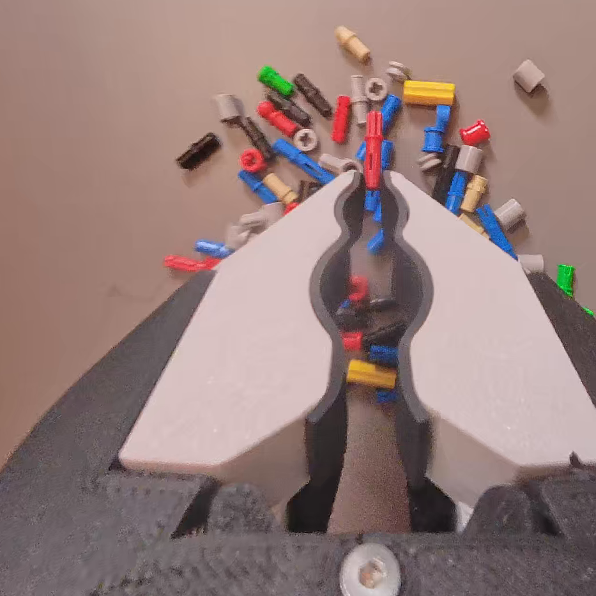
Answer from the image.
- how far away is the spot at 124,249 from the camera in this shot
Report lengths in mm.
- approximately 196 mm
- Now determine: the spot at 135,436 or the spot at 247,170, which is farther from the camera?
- the spot at 247,170
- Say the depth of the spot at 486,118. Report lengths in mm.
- approximately 157 mm
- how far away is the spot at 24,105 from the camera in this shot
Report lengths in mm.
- approximately 195 mm
